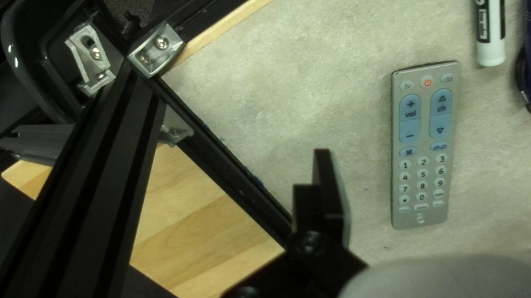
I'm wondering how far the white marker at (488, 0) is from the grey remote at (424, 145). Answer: Approximately 110 mm
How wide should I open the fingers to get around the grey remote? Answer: Approximately 48 mm
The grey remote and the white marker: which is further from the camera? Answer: The grey remote
